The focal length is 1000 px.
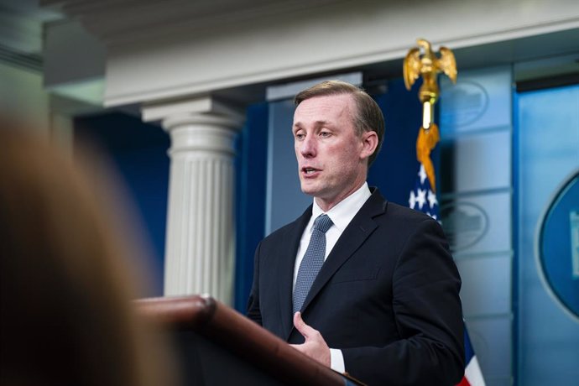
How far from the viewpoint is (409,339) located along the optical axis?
7.29 ft

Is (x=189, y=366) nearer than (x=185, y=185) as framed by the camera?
Yes

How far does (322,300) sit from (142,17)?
498cm

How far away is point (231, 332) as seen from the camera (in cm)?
122

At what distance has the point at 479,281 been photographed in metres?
6.00

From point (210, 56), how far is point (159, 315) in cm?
581

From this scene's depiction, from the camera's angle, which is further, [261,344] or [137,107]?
[137,107]

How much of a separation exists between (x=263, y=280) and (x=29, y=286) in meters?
2.01

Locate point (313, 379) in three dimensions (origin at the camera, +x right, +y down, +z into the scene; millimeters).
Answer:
(31, 243, 1308)

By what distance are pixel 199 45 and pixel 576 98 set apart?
253cm

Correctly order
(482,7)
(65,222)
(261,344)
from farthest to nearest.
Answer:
(482,7), (261,344), (65,222)

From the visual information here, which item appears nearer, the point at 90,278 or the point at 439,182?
the point at 90,278

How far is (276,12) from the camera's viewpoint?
655 centimetres

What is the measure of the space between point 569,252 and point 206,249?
241 centimetres

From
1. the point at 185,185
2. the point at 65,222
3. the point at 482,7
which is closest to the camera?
the point at 65,222

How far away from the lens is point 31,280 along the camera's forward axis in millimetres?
581

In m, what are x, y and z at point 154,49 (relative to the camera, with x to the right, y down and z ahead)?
(-0.95, -1.01, 7.09)

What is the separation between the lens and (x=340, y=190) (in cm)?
261

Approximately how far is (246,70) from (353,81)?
87 cm

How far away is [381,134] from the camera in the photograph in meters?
2.77

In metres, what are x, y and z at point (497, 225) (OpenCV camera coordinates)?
(1.25, 0.19, 6.03)

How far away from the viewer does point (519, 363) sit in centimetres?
607

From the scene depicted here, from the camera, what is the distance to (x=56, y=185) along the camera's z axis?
0.59m
